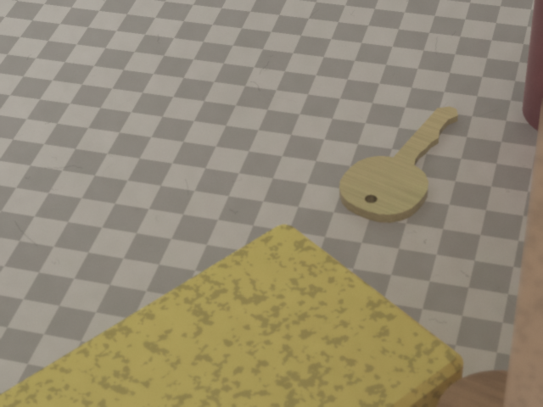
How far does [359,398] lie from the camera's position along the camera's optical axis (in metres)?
0.301

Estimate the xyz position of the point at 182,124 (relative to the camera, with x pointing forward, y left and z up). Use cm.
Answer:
(43.4, 3.0, 2.7)

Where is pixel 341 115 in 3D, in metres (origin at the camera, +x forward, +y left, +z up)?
(0.433, -0.024, 0.030)

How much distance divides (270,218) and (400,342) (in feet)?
0.308

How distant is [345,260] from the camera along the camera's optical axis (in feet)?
1.250

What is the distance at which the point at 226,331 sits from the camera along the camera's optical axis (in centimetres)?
31.9

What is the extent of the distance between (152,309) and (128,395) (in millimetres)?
28

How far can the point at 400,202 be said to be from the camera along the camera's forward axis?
0.394 meters

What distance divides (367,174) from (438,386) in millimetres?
113

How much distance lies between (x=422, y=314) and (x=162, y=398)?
0.305 feet

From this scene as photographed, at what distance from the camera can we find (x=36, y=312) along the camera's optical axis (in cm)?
37.0

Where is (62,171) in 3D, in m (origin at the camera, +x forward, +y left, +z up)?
(0.418, 0.069, 0.011)

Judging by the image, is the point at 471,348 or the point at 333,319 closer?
the point at 333,319

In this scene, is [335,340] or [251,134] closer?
[335,340]

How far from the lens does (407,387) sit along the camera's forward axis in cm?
30.3

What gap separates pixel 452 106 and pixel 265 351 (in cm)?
15.4

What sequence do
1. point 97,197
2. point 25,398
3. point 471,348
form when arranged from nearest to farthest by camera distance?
point 25,398
point 471,348
point 97,197

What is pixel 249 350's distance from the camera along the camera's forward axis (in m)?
0.314

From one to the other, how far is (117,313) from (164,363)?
6.0 centimetres

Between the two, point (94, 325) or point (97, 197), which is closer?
point (94, 325)

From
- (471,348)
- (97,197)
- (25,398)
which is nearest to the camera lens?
(25,398)

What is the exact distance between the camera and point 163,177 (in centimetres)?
41.3

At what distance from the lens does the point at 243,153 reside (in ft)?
1.381
